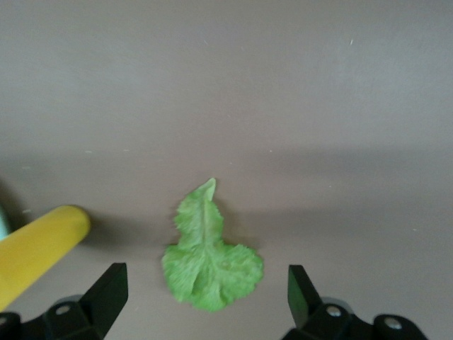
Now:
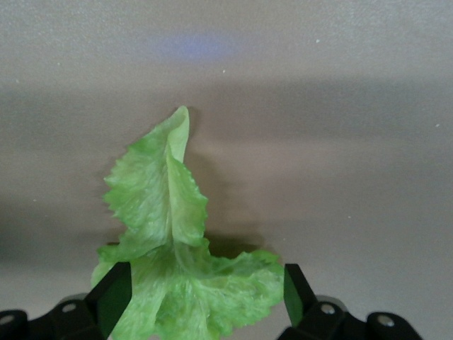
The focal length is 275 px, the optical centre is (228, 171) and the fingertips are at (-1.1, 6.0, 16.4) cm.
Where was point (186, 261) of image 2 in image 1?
[210, 252]
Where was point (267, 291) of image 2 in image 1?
[252, 272]
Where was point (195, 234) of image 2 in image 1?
[216, 236]
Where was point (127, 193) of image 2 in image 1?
[185, 217]
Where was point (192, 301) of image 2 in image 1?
[212, 277]
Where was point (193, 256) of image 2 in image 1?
[214, 248]
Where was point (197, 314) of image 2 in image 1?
[215, 284]
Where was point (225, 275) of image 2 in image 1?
[230, 262]
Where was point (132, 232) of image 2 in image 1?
[185, 237]
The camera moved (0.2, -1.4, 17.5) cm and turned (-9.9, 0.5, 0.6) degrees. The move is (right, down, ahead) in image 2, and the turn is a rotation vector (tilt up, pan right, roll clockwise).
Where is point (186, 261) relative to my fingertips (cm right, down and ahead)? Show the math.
Same point in image 1: (210, 252)
Lens distortion: small
Corrected for the turn = (210, 252) rotated by (9.9, -0.5, -0.6) degrees = (209, 203)
Shift in y = 203 - 261 = -58 px
Pixels from centre = 203 - 171 = 32 px
Depth = (focal length · move down - pixels from centre · move ahead) / shift = (275 · (-1.4) - 32 · 17.5) / (-58) = (-385 - 560) / (-58) = -945 / (-58) = 16.3 cm
Right of the camera = (x - centre x) · depth / focal length = (186 - 228) · 16.3 / 275 = -2.5 cm
Down from the camera = (y - centre y) · depth / focal length = (261 - 171) · 16.3 / 275 = 5.3 cm
Offset = (right, down, depth) - fingertips = (-2.5, 5.3, 16.3) - (-1.1, 6.0, 16.4) = (-1.4, -0.7, -0.1) cm
If I closed now, would that point be between the fingertips? yes
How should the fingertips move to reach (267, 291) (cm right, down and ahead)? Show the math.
Same point in image 1: (252, 272)
Lens distortion: small
Corrected for the turn = (252, 272) rotated by (9.9, -0.5, -0.6) degrees = (249, 221)
Shift in y = 221 - 291 = -70 px
Pixels from centre = 221 - 171 = 50 px
Depth = (focal length · move down - pixels from centre · move ahead) / shift = (275 · (-1.4) - 50 · 17.5) / (-70) = (-385 - 875) / (-70) = -1260 / (-70) = 18.0 cm
Right of the camera = (x - centre x) · depth / focal length = (267 - 228) · 18.0 / 275 = 2.6 cm
Down from the camera = (y - centre y) · depth / focal length = (291 - 171) · 18.0 / 275 = 7.9 cm
Offset = (right, down, depth) - fingertips = (2.6, 7.9, 18.0) - (-1.1, 6.0, 16.4) = (3.7, 1.9, 1.6) cm
If I closed now, would that point be between the fingertips? no
